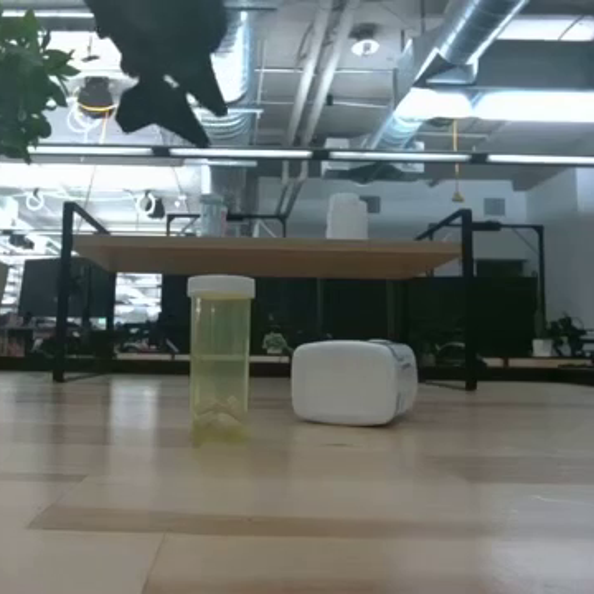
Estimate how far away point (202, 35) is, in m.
0.459
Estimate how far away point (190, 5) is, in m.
0.449
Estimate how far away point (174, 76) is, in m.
0.455
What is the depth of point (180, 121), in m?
0.509
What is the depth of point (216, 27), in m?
0.514
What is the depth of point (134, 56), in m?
0.484
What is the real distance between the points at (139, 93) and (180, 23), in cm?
9.1
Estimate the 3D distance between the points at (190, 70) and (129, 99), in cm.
9.6
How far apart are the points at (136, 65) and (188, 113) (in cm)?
6.3
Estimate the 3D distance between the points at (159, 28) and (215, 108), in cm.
8.5
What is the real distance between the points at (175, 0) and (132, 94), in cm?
11.0
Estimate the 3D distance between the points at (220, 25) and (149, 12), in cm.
11.2
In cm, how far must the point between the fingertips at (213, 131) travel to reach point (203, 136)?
2.3
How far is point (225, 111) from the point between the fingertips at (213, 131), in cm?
2.6
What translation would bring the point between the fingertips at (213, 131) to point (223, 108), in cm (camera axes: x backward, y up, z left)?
2.2, 1.3, -0.9
